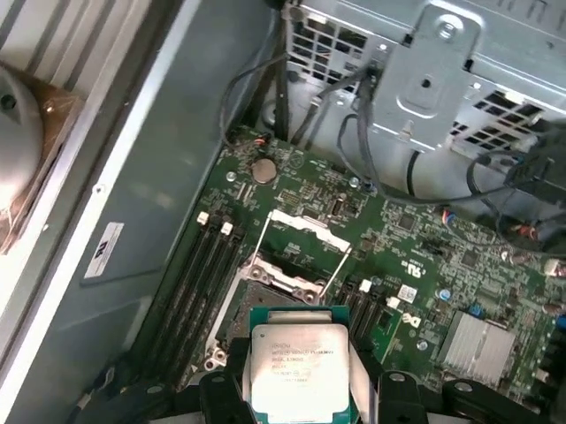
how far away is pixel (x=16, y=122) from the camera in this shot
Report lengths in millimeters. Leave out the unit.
284
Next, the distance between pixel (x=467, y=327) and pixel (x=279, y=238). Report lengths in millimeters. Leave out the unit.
162
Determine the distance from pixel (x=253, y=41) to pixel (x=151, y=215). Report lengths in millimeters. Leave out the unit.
152
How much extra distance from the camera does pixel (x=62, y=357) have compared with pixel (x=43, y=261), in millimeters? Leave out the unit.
53
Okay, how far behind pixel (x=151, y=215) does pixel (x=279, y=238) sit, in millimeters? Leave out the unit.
66
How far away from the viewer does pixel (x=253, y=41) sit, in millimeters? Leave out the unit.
264
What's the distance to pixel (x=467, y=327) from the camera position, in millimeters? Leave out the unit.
269
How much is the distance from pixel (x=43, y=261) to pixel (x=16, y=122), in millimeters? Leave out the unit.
215
